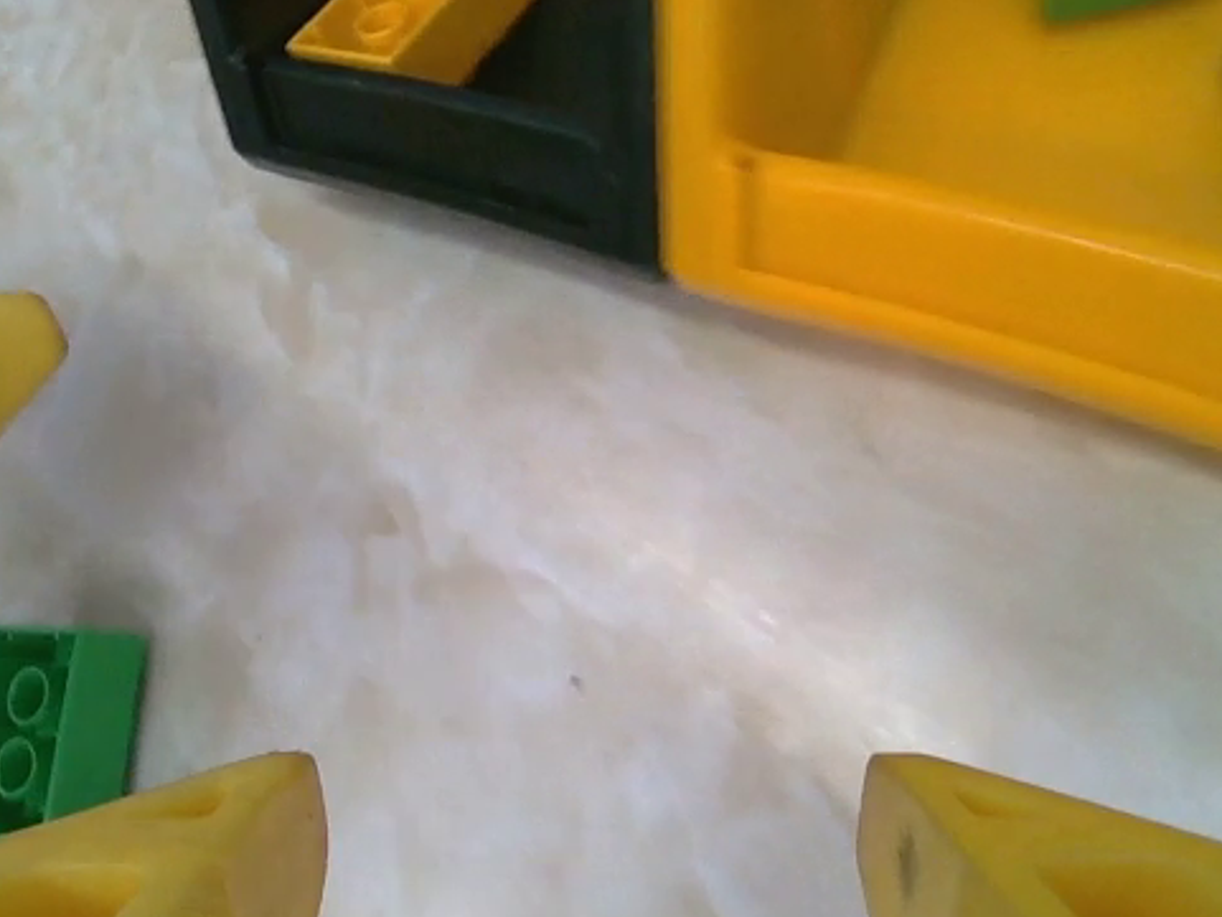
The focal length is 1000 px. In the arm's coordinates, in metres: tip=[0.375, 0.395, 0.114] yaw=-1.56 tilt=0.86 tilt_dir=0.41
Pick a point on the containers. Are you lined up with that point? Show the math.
Containers: at (994, 278)
Spot straight below the gripper: (818, 784)
Gap right in the picture ≈ 0.041 m
Gap up in the picture ≈ 0.073 m
Picture right, in the arm's axes = (cos(yaw), sin(yaw)) = (cos(-1.56), sin(-1.56)) = (0.011, -1.000)
Picture up, in the arm's axes = (-sin(yaw), cos(yaw)) = (1.000, 0.011)
Move = gap right × picture right + gap up × picture up = 0.041 × (0.011, -1.000) + 0.073 × (1.000, 0.011) = (0.073, -0.040) m
New position = tip + move = (0.375, 0.395) + (0.073, -0.040) = (0.448, 0.355) m
Length of the move = √(0.073² + (-0.040)²) = 0.083 m
Lined up (within 0.02 m)? 0.083 ≥ 0.02, so no
